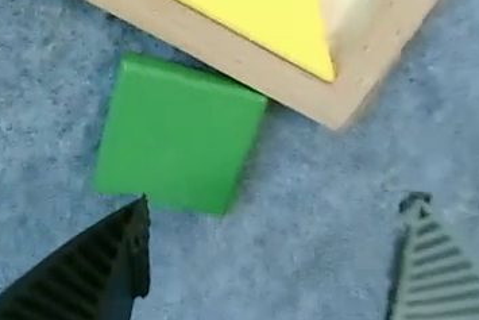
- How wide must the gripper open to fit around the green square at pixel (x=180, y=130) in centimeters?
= 3.4
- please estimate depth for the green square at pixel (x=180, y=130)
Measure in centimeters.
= 14.1
